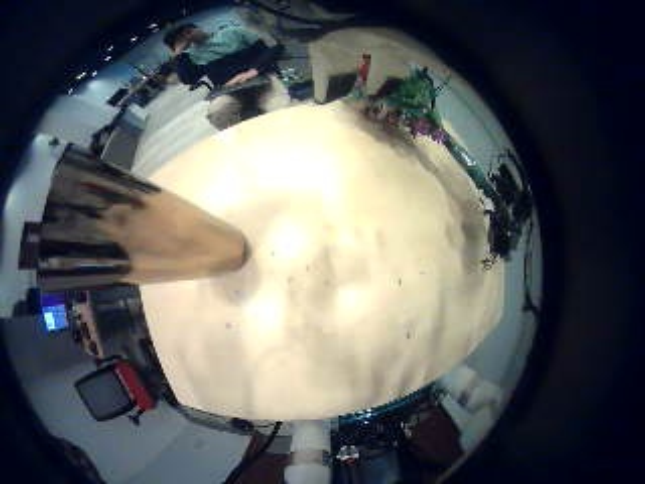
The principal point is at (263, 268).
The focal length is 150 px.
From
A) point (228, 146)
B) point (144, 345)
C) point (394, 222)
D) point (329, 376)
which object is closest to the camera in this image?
point (394, 222)

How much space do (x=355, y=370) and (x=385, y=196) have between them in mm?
337

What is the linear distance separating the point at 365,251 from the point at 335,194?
11.5cm

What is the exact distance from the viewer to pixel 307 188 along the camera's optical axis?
255 mm

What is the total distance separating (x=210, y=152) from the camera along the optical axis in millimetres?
308

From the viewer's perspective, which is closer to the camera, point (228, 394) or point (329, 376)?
point (329, 376)

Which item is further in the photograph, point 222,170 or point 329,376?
point 222,170

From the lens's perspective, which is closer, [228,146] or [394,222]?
[394,222]

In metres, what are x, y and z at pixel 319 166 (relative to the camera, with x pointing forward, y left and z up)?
(0.248, -0.103, 0.198)

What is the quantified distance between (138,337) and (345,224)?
6.927 feet

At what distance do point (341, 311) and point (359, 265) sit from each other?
8.6 centimetres

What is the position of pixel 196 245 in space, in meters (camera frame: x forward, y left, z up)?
(0.148, 0.073, 0.025)

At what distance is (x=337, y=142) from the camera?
236 mm

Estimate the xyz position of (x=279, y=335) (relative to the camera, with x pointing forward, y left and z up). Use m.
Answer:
(0.268, -0.024, -0.127)

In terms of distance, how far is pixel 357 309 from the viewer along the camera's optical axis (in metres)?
0.234

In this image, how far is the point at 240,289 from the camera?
286 millimetres

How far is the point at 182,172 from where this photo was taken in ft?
1.077

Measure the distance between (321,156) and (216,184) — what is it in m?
0.230

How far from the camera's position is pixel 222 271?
238mm

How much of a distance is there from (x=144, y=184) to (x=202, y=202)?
9.52 inches

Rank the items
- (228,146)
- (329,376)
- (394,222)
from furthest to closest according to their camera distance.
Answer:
(228,146) > (329,376) > (394,222)

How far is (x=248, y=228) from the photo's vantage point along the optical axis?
0.924 ft

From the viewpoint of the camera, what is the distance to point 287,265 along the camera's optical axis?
26.5cm
